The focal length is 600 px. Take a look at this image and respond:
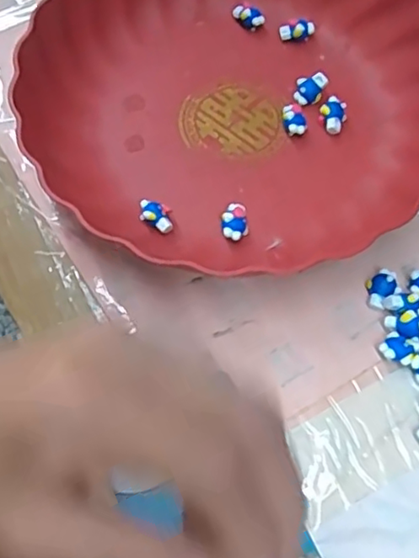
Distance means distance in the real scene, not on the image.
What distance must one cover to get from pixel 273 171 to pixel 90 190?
10.9cm

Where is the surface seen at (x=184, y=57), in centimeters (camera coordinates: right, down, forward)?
(-1.7, -15.0, 40.0)

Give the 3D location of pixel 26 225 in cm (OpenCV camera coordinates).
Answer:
(-10.5, -3.1, 34.7)

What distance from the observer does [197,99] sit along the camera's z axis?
1.248 ft

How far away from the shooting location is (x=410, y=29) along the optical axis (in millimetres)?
363

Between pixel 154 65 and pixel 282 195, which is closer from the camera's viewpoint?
pixel 282 195

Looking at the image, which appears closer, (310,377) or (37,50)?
(310,377)

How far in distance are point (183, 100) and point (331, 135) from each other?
9.7cm

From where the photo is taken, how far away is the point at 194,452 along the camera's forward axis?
0.505 feet

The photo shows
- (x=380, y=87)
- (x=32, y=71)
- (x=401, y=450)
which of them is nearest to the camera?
(x=401, y=450)

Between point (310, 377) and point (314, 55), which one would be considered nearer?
point (310, 377)

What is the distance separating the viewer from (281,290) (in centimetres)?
33.1

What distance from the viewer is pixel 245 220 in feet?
1.093

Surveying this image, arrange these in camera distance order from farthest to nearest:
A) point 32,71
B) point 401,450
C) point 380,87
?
point 380,87 > point 32,71 > point 401,450

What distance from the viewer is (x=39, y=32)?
34.9 centimetres

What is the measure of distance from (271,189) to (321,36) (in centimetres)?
12.9

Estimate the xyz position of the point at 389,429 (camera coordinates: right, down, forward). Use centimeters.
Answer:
(8.9, 7.4, 30.3)

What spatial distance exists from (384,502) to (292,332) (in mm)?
91

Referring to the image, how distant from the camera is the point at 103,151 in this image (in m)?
0.361

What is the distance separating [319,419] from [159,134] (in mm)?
195

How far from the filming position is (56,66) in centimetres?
35.7

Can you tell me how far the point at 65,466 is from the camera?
0.511 feet

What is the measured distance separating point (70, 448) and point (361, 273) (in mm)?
222
